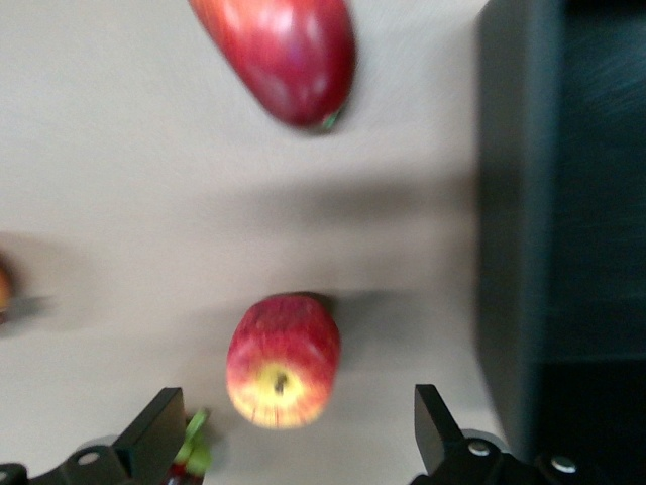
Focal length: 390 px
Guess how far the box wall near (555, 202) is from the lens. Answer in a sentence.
The distance from the camera to the box wall near (555, 202) comes out to 227 mm.

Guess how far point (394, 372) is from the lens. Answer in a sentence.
The distance from the camera to point (394, 372) comes out to 274 mm.

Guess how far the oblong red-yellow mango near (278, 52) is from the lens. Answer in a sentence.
The distance from the camera to the oblong red-yellow mango near (278, 52) comes out to 168 mm.

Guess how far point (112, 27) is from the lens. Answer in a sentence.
The distance from the camera to point (112, 27) comes out to 215 mm.

